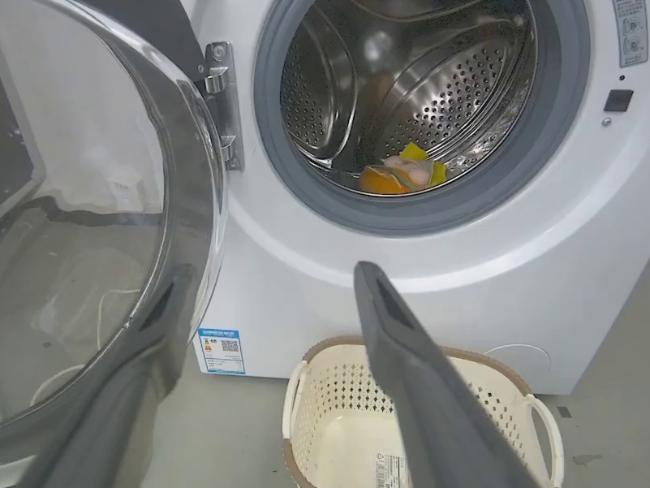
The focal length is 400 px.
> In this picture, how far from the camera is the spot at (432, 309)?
567 millimeters
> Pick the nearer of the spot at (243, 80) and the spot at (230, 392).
the spot at (243, 80)
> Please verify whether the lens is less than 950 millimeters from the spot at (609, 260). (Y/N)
Y
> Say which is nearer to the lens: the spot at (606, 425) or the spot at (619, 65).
the spot at (619, 65)
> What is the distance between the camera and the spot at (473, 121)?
751 millimeters
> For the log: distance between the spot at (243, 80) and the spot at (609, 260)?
484 millimeters
